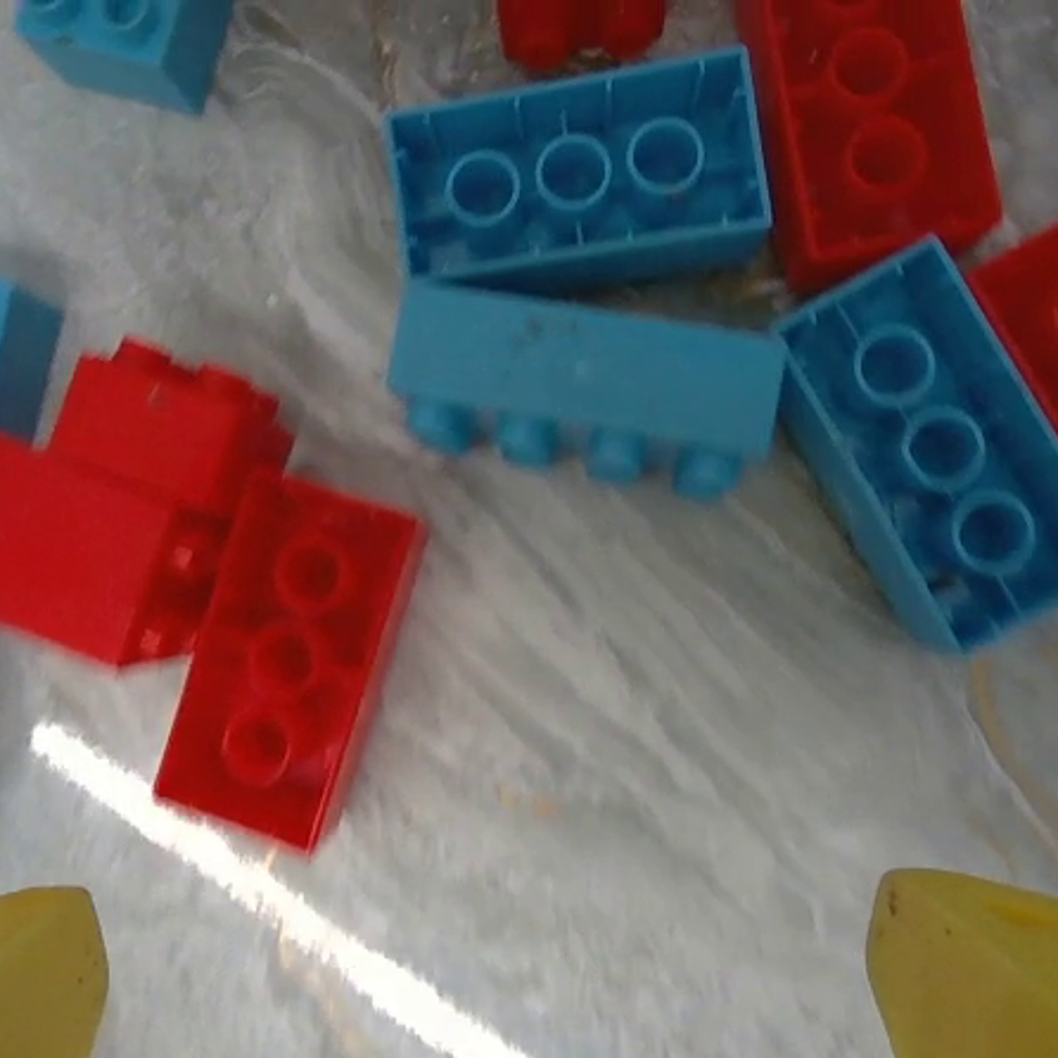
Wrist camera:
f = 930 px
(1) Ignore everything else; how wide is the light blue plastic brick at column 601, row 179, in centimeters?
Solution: 3.5 cm
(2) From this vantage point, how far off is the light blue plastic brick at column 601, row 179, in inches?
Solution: 6.4 in
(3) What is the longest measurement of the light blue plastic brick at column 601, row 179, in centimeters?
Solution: 6.3 cm
